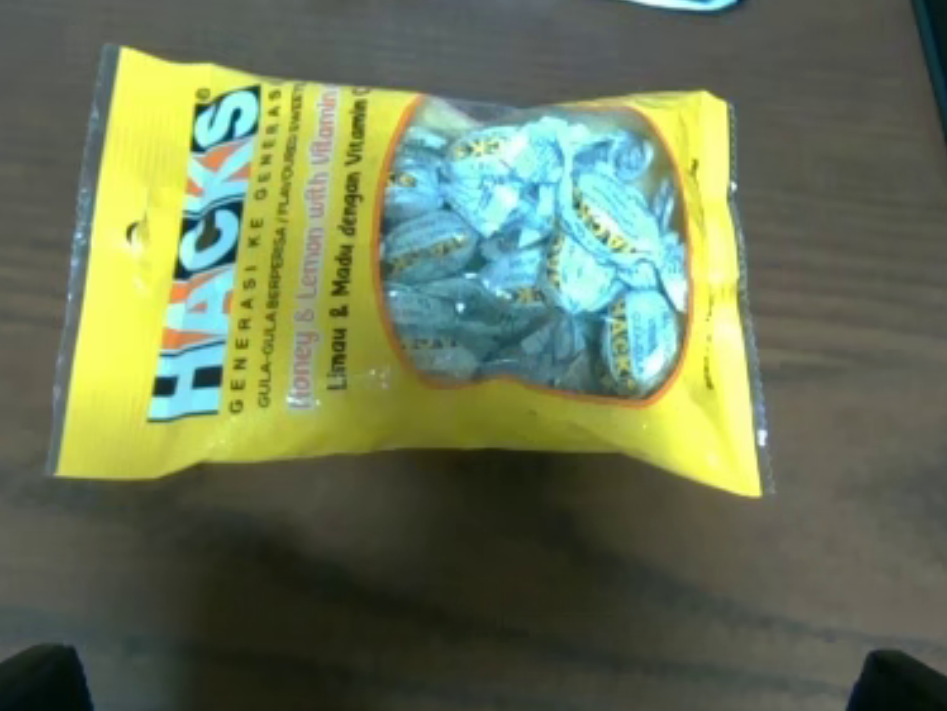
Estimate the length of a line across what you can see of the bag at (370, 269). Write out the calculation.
True span ≈ 16.6 cm
Edges: (74, 262), (742, 280)
Apparent span = √((742 − 74)² + (280 − 262)²) = 668 px
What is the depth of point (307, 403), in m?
0.180
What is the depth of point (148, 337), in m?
0.194
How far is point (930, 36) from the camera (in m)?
0.269
